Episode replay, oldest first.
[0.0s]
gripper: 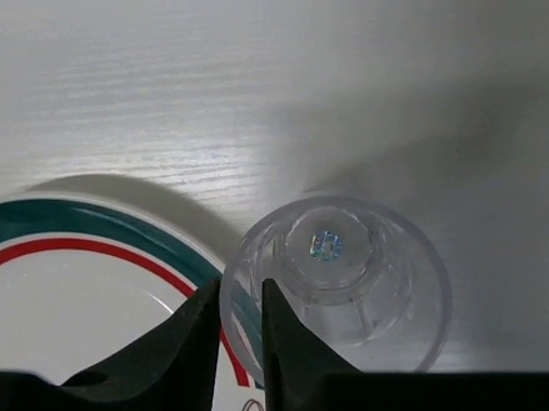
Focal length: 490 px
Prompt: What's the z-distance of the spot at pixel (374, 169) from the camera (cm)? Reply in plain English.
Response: It's 19.5 cm away.

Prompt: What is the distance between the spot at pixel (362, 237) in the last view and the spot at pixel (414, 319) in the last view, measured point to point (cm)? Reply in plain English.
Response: Just about 4.2 cm.

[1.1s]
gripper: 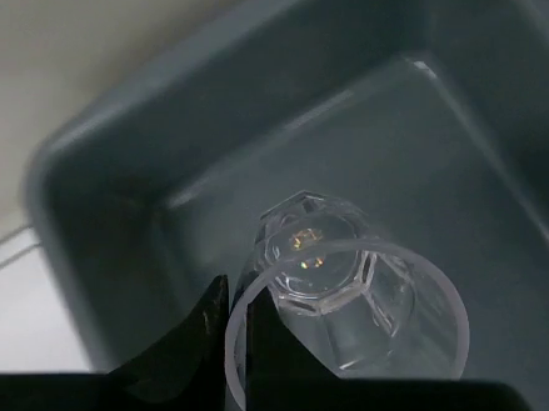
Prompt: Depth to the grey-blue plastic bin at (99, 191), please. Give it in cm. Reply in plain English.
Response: Roughly 39.9 cm.

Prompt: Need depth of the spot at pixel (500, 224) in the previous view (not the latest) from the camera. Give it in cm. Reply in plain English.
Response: I'd say 19.5 cm.

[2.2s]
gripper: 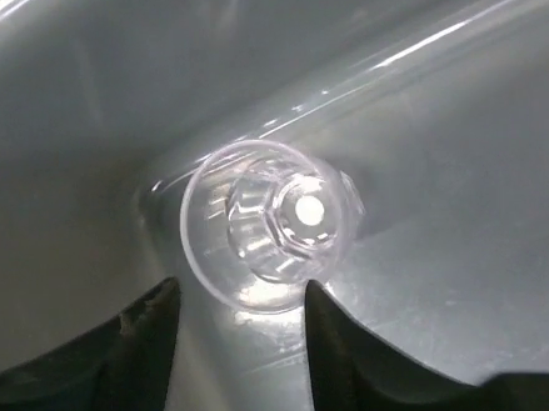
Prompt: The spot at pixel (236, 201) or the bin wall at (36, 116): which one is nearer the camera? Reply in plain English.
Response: The bin wall at (36, 116) is in front.

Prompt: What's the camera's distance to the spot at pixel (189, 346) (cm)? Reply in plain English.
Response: 26.7 cm from the camera.

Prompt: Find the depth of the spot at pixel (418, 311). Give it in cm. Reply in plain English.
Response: It's about 23.8 cm away.

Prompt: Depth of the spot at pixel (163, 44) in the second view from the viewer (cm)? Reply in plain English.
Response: Its depth is about 37.4 cm.

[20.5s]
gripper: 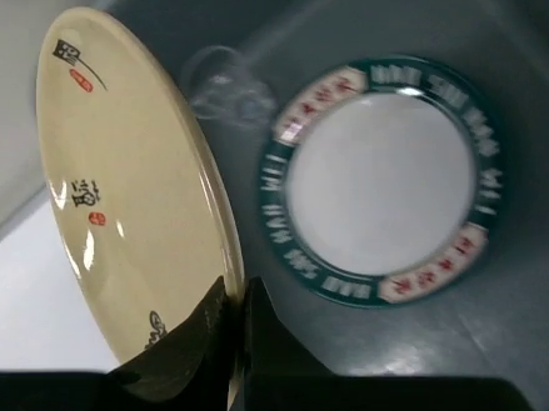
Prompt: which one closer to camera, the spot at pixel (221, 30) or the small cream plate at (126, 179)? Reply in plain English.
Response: Looks like the small cream plate at (126, 179).

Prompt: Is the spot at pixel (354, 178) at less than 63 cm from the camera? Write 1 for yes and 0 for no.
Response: 1

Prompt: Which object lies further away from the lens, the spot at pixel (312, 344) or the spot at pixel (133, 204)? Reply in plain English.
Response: I'd go with the spot at pixel (312, 344).

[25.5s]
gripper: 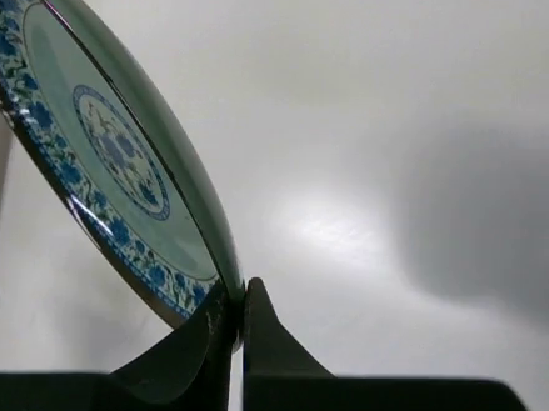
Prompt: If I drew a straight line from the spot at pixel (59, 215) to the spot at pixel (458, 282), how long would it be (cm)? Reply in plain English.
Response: I get 48.0 cm.

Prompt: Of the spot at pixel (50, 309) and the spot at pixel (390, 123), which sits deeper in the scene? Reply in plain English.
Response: The spot at pixel (50, 309) is further.

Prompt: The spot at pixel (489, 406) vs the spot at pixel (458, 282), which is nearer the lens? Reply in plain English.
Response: The spot at pixel (489, 406) is the nearer one.

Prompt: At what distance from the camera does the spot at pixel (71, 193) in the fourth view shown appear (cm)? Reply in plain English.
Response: Around 22.5 cm.

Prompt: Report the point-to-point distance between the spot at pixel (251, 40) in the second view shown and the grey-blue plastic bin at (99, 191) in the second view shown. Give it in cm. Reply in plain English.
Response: Roughly 17.4 cm in a straight line.

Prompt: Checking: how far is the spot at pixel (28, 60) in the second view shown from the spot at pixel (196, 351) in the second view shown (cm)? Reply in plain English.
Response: Estimated: 30.5 cm.

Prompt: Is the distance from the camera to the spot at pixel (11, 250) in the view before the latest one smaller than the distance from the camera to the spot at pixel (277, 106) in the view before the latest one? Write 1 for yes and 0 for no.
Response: 0

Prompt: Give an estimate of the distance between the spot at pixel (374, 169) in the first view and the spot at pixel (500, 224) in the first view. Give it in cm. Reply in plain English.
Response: Roughly 5.4 cm in a straight line.

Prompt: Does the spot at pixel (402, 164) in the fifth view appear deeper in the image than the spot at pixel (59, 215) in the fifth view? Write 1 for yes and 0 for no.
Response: 0

